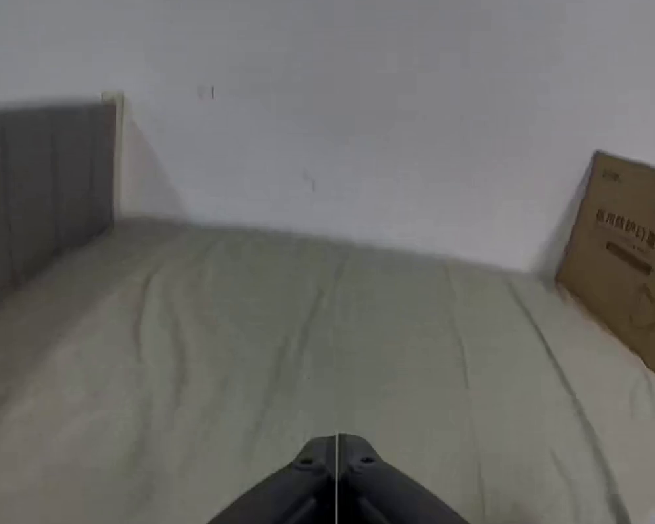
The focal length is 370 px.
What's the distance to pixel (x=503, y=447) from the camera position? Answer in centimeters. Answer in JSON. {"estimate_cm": 42.6}
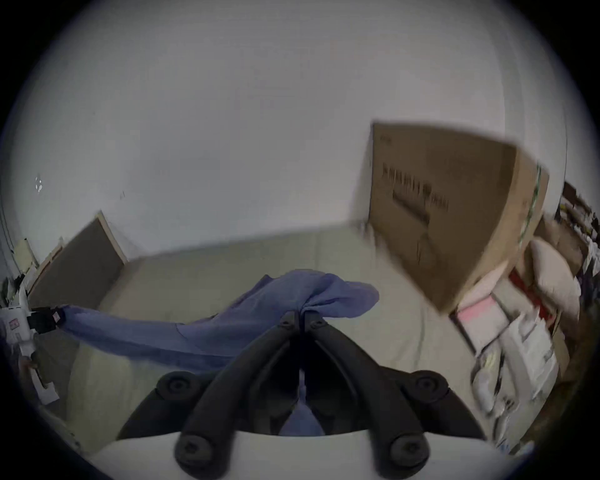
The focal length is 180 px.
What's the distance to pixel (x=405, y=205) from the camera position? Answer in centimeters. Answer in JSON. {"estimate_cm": 54.1}
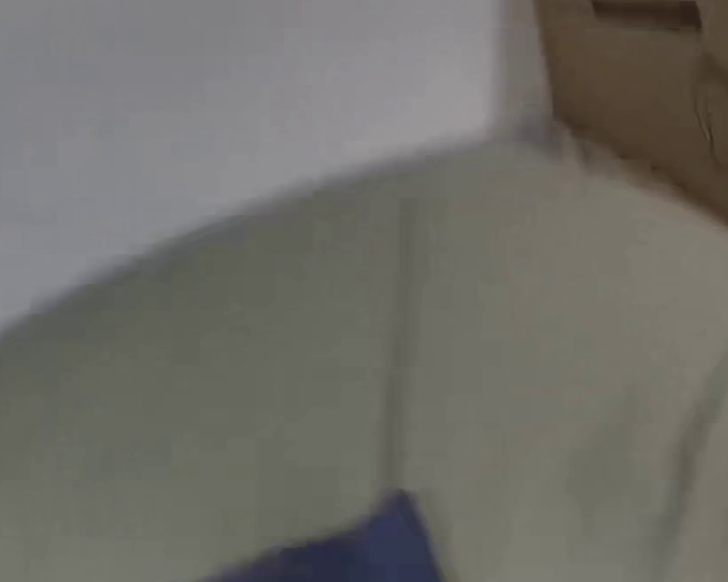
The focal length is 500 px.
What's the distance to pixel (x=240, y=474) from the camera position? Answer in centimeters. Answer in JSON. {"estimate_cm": 31.9}
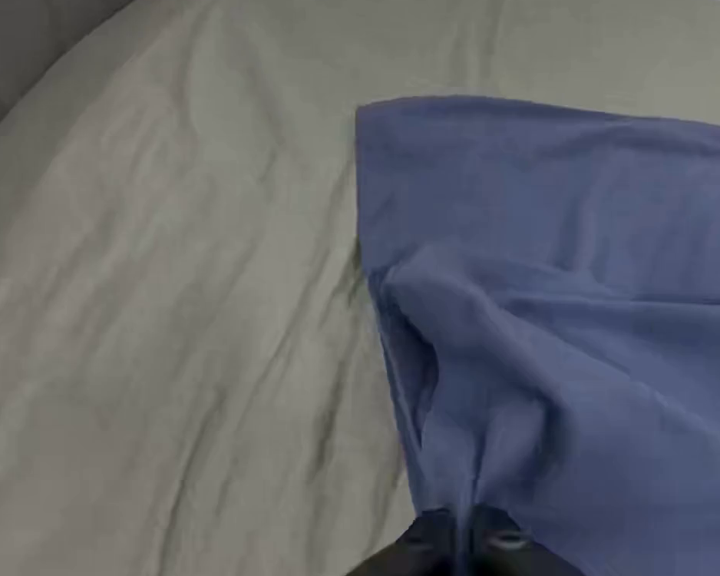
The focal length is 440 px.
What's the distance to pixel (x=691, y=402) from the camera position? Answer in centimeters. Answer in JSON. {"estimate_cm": 15.3}
